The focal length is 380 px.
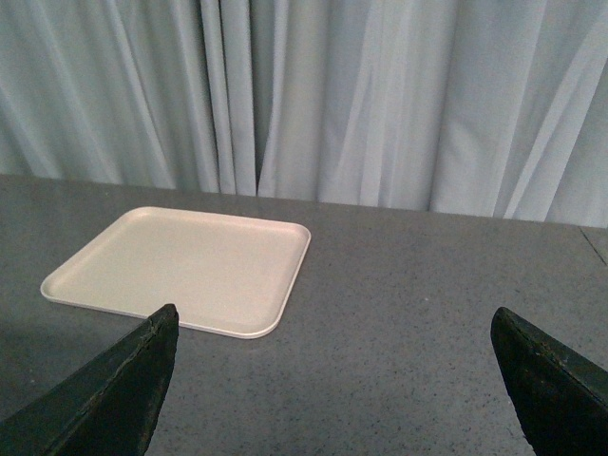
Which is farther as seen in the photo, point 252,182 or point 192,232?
point 252,182

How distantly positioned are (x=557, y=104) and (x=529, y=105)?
3.1 cm

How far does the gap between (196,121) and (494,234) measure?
51.4 centimetres

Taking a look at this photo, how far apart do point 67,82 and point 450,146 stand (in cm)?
63.9

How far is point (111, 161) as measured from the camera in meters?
0.743

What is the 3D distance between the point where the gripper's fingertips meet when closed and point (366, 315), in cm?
35.1

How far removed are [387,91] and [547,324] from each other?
1.178 feet

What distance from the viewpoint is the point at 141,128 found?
0.668m

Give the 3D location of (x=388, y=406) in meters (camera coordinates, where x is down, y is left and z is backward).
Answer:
(0.157, -0.076, -0.340)

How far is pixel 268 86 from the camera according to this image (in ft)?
1.914

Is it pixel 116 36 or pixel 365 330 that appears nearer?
pixel 365 330

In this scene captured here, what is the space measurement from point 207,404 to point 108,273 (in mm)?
259

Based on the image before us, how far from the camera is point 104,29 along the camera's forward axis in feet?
1.946

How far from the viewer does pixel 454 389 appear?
353mm

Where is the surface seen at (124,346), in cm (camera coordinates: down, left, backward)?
(2.4, 3.8, -8.0)

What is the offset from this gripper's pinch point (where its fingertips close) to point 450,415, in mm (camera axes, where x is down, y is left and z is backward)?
(139, -122, -231)

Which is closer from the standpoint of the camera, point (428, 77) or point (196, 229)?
point (428, 77)

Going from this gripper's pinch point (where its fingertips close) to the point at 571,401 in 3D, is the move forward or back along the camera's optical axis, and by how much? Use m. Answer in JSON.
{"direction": "back", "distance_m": 0.028}

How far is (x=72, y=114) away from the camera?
673 mm

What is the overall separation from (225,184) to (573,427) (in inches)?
26.49

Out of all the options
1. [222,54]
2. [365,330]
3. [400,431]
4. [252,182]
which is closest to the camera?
[400,431]

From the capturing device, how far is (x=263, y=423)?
0.329 meters

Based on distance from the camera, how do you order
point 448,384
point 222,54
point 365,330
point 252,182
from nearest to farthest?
point 448,384 < point 365,330 < point 222,54 < point 252,182

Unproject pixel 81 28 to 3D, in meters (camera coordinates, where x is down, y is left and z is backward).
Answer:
(-0.334, 0.364, -0.611)

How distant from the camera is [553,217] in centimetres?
59.4

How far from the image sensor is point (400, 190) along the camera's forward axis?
2.118ft

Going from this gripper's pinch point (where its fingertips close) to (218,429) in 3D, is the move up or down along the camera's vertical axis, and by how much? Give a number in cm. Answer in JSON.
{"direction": "down", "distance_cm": 14.8}
